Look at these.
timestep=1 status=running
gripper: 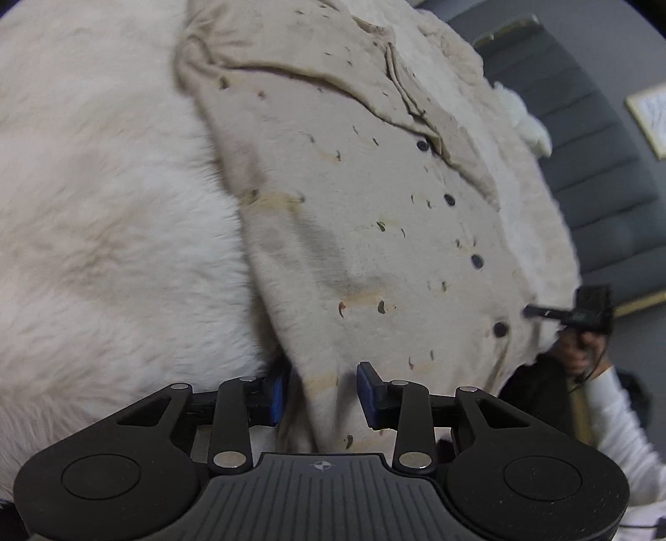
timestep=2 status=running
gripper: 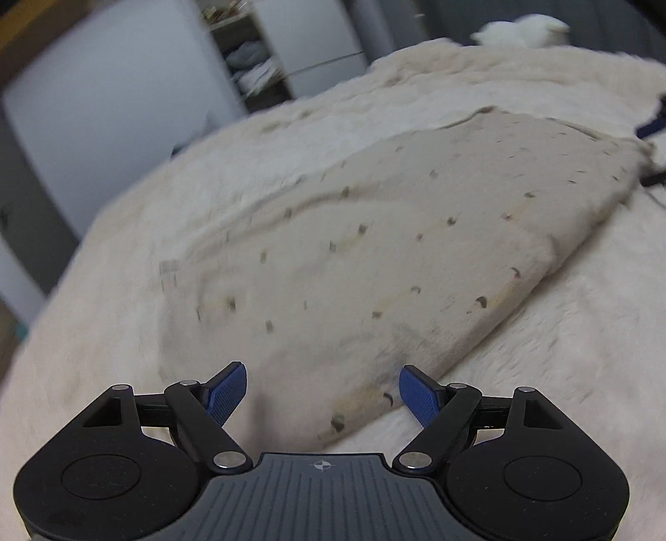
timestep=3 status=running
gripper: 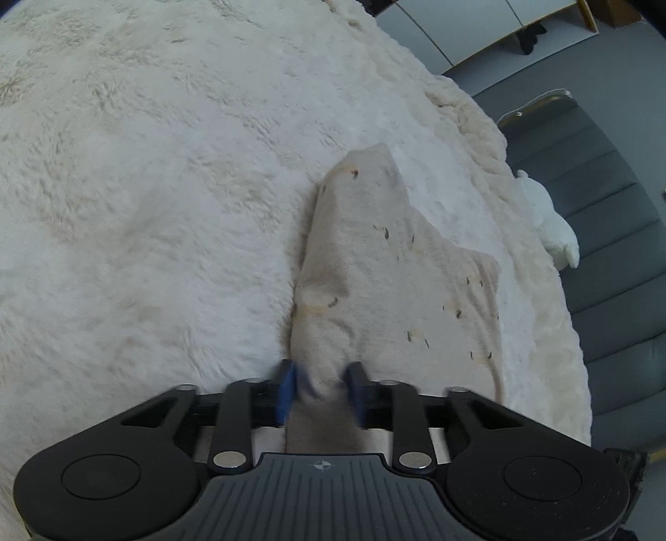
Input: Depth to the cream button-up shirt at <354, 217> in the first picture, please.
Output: 18.6 centimeters
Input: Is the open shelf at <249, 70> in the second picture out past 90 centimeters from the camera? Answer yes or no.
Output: Yes
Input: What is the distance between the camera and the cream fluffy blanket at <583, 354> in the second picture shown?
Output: 11.0 centimeters
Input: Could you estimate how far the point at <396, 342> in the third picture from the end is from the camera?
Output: 17.6 centimeters
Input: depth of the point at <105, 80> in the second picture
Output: 152.0 centimeters
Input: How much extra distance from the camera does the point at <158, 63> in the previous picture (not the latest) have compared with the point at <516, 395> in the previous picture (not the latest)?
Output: 146.8 centimeters
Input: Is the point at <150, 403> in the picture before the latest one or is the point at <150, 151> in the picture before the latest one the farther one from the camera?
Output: The point at <150, 151> in the picture before the latest one
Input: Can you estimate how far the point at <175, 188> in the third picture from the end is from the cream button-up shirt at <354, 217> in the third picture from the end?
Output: 10.4 centimeters
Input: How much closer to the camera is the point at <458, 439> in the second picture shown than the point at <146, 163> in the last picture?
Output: 6.2 centimeters
